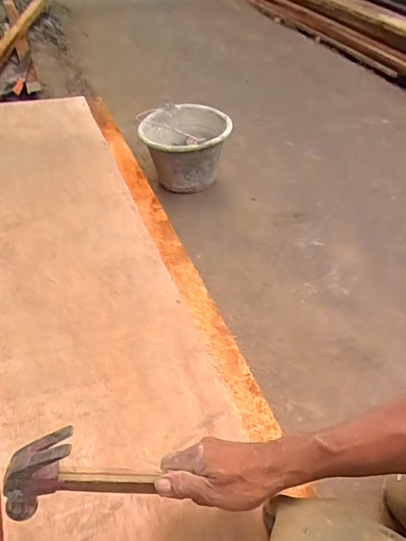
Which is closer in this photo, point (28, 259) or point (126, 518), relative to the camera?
point (126, 518)

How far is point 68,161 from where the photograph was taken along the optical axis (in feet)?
3.39

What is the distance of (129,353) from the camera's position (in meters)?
0.66

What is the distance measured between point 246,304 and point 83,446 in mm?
511

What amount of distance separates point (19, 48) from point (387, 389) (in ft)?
7.07

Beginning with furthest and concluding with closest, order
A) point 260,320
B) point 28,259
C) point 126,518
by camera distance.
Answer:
point 260,320 > point 28,259 > point 126,518

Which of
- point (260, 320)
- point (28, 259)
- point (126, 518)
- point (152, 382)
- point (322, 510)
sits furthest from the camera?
point (260, 320)

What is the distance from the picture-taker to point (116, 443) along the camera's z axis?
21.73 inches

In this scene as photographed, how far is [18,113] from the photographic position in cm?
123.2

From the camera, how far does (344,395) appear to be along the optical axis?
30.82 inches

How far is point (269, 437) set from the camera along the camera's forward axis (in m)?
0.58

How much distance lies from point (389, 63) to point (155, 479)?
2172 mm

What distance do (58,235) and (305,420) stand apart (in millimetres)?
574

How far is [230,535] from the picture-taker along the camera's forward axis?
1.597 ft

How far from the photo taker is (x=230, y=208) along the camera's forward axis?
1.21 metres

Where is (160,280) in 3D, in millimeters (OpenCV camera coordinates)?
(-77, 18, 789)

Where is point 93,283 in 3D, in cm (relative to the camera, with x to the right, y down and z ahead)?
(-19.2, 2.2, 76.6)

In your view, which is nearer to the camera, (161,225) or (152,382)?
(152,382)

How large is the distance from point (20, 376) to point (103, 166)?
57.7 cm

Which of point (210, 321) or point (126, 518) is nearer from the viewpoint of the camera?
point (126, 518)

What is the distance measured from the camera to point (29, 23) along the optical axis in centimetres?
218.5

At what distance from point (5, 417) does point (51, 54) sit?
200.8 cm

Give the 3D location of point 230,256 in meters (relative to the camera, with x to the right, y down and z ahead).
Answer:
(0.066, -0.034, 1.067)
